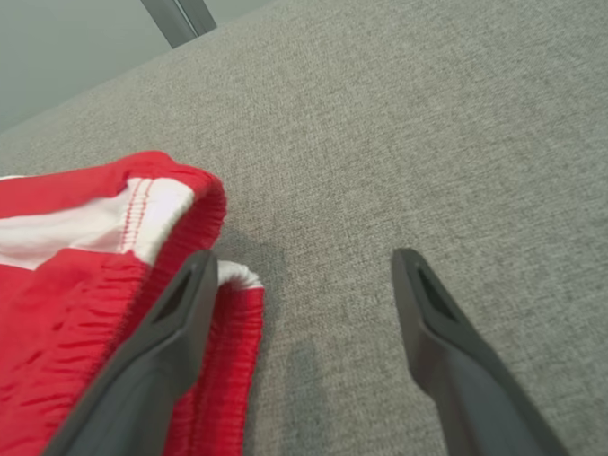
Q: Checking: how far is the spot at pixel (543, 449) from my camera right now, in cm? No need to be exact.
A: 6 centimeters.
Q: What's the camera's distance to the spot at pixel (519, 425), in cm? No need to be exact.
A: 6 centimeters.
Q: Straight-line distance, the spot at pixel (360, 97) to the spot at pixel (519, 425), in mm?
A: 144 millimeters.
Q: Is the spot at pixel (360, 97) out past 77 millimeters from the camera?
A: Yes.
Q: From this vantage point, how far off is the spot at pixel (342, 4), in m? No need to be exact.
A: 0.24 meters.
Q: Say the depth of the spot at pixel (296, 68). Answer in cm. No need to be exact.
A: 21 centimeters.
